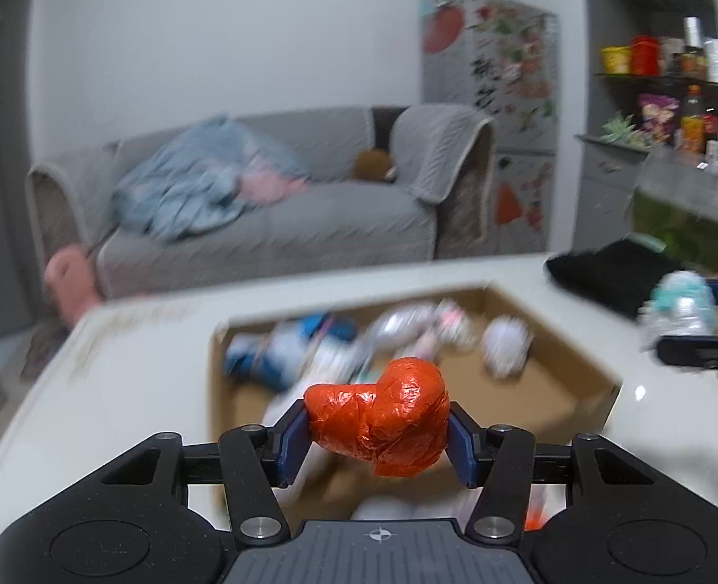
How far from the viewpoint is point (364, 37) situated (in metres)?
1.695

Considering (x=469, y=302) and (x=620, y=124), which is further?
(x=620, y=124)

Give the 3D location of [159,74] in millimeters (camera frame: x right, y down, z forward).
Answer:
(-967, -1055, 1515)

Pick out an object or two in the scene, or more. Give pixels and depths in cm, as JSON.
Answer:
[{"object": "cardboard box", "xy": [540, 385], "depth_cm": 36.3}]

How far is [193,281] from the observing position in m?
1.227

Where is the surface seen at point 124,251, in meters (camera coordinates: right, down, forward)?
(-0.791, -0.148, 1.164)

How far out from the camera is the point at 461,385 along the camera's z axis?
374 millimetres

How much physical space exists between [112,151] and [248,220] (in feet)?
2.913

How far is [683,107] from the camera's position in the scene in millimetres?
955

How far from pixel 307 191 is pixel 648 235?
1.296m

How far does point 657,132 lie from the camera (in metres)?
1.080

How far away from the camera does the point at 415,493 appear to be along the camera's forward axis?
0.245 metres

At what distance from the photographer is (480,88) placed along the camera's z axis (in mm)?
1430

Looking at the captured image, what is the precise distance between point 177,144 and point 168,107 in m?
0.342

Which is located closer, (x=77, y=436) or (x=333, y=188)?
(x=77, y=436)

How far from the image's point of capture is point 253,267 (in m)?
1.266

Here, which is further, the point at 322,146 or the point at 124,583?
the point at 322,146

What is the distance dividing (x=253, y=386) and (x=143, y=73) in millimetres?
1854
